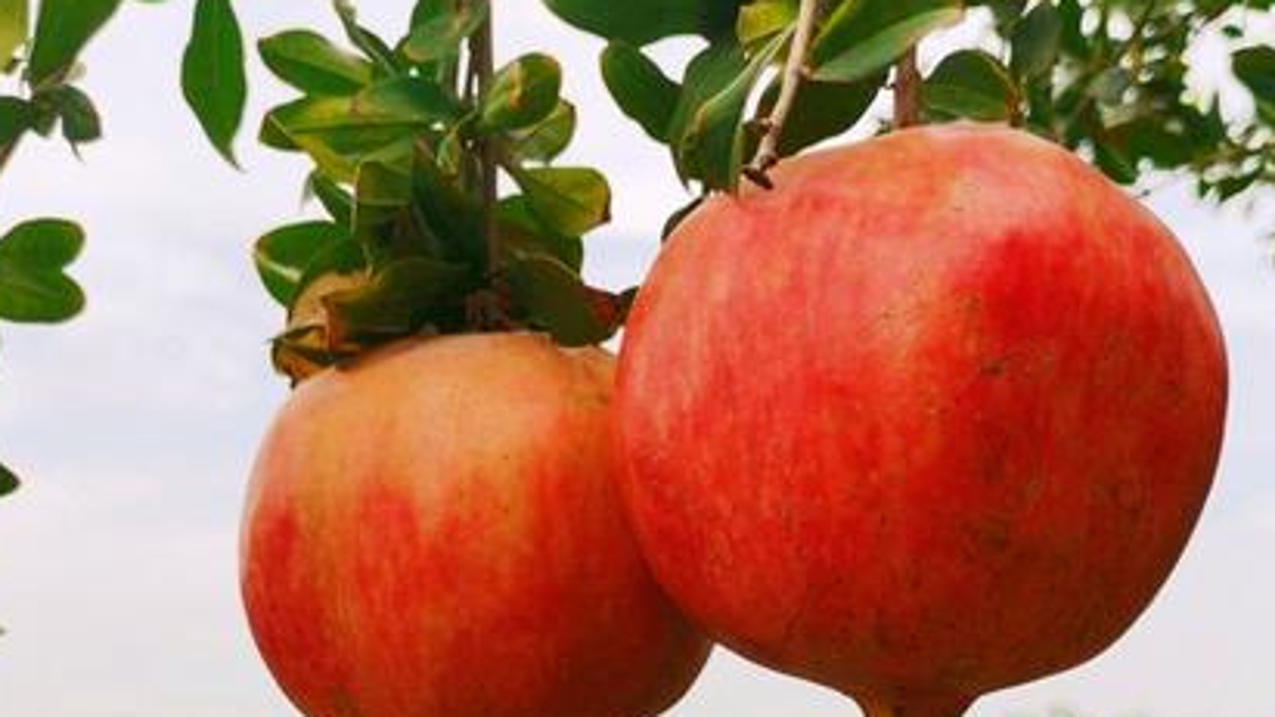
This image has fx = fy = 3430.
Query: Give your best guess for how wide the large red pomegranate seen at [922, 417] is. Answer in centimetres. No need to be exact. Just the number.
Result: 10
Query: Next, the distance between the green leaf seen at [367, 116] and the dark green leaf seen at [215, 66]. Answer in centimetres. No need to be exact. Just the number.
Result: 9
